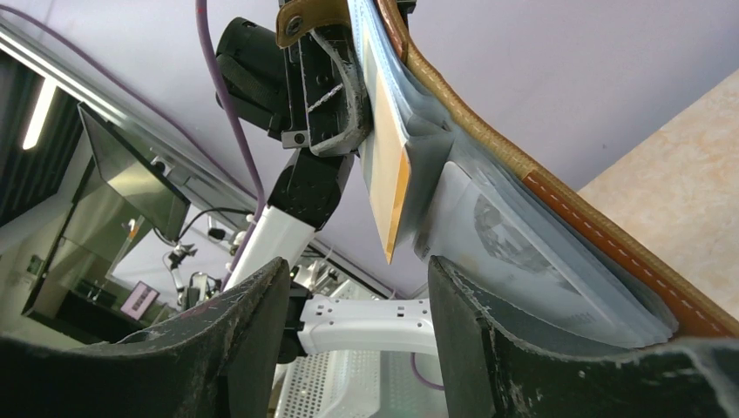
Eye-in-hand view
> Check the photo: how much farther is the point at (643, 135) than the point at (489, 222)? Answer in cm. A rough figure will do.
53 cm
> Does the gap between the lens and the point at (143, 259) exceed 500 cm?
no
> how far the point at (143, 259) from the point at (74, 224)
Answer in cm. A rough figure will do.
142 cm
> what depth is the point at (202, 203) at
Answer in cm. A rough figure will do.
74 cm
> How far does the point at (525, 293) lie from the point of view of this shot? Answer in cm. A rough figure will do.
10 cm
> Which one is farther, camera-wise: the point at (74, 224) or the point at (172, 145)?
the point at (74, 224)
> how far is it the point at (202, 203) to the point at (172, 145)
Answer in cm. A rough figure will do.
12 cm
